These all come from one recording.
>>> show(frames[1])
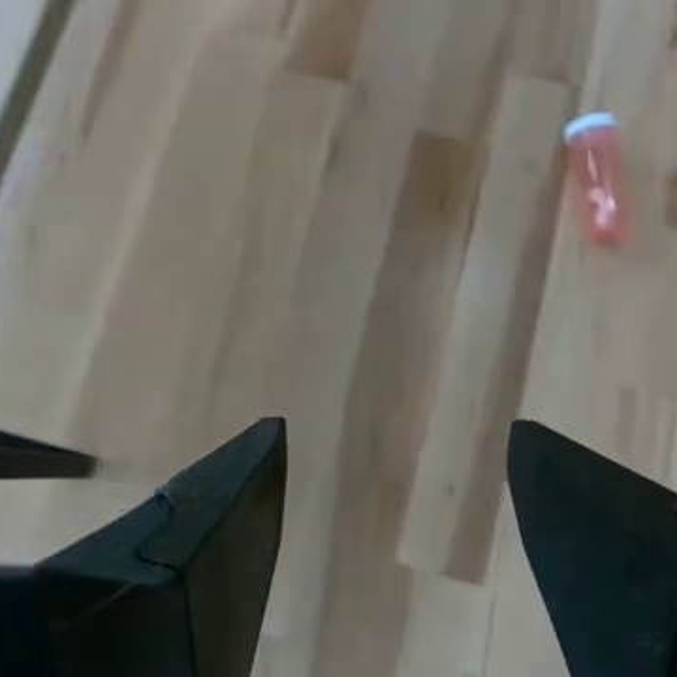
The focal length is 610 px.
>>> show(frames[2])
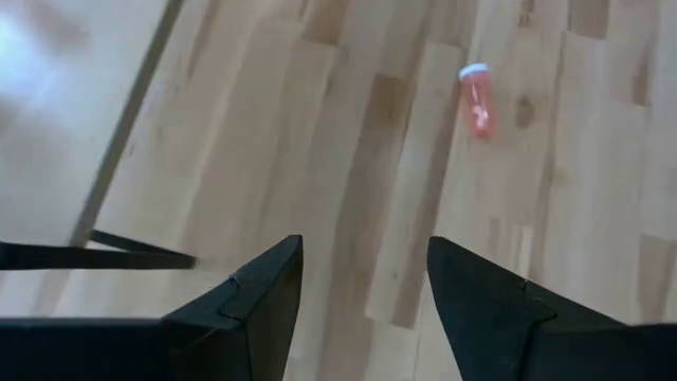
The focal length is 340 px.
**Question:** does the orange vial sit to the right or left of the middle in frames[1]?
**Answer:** right

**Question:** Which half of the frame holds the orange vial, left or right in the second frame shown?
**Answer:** right

